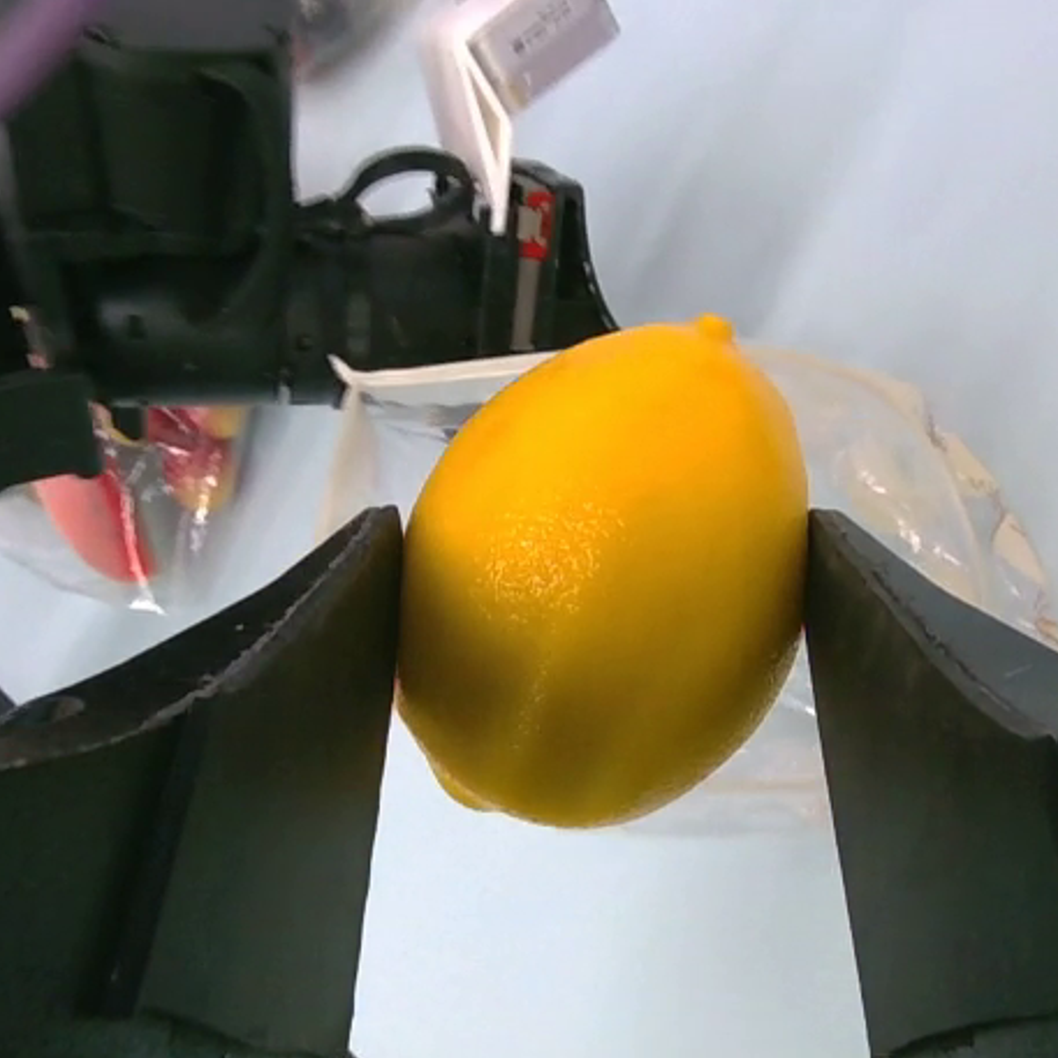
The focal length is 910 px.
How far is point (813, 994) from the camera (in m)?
0.330
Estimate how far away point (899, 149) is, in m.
0.453
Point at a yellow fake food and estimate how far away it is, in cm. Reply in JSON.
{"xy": [605, 559], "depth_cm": 12.2}
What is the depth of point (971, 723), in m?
0.078
